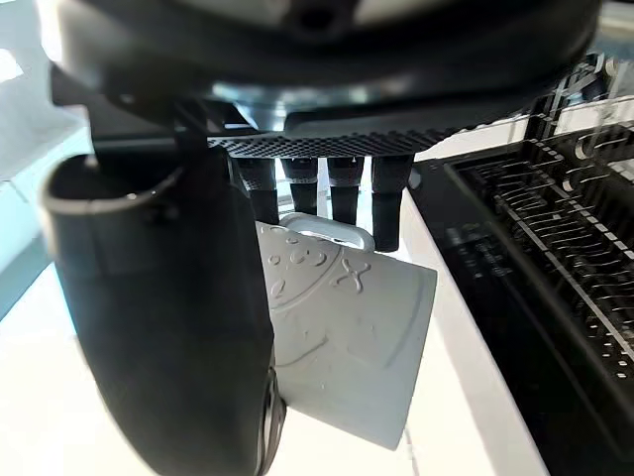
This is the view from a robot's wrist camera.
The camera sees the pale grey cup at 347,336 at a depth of 3.7 inches.
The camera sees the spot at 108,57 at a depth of 1.7 inches.
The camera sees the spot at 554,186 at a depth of 20.6 inches.
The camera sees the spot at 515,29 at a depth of 1.7 inches.
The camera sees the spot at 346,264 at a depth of 4.3 inches.
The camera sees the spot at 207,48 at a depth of 1.7 inches.
